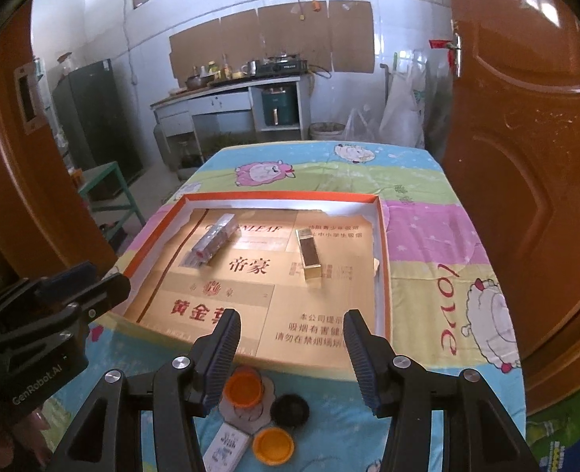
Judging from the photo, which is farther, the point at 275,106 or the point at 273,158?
the point at 275,106

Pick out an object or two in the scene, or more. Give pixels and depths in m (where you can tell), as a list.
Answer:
- small white printed box (226, 453): 0.125 m
- orange-rimmed tray (382, 258)
- gold box (310, 256): 0.252 m
- black lid (290, 410): 0.151 m

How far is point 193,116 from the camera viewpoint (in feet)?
5.229

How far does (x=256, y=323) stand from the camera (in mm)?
222

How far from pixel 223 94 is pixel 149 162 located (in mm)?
1576

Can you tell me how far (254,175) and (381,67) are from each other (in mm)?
1770

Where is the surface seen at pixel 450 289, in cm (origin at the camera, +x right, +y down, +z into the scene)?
(17.6, 5.6, 22.2)

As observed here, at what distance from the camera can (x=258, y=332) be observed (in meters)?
0.215

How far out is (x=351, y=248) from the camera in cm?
27.9

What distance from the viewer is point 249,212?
1.179 ft

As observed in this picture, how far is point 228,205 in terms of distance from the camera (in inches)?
14.47

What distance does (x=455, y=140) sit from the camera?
0.736 m

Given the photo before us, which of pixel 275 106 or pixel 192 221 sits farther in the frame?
pixel 275 106

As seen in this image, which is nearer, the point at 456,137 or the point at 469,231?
the point at 469,231

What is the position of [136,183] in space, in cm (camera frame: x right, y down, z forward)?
(-165.8, -59.6, 223.7)

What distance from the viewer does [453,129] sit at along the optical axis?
73.3 centimetres

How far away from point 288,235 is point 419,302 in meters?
0.176

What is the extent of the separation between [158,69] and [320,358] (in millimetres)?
2742
